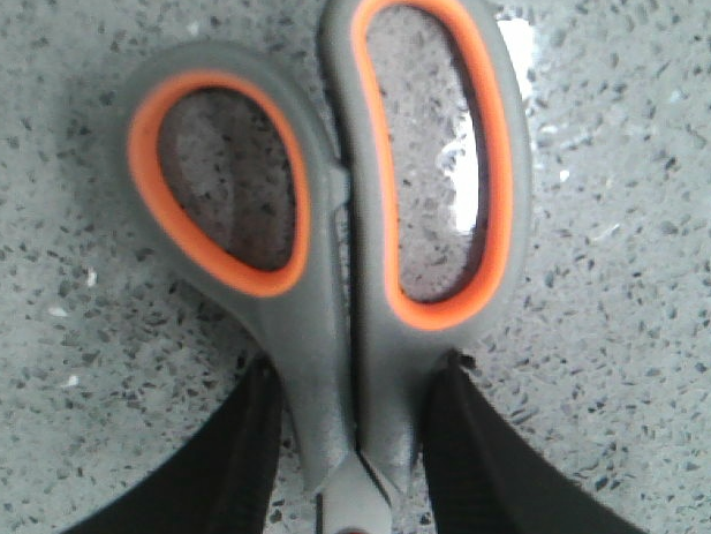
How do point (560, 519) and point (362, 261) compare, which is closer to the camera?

Point (560, 519).

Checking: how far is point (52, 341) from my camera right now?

126 mm.

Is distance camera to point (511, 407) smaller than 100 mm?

No.

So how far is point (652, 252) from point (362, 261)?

63 mm.

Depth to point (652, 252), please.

121 mm.

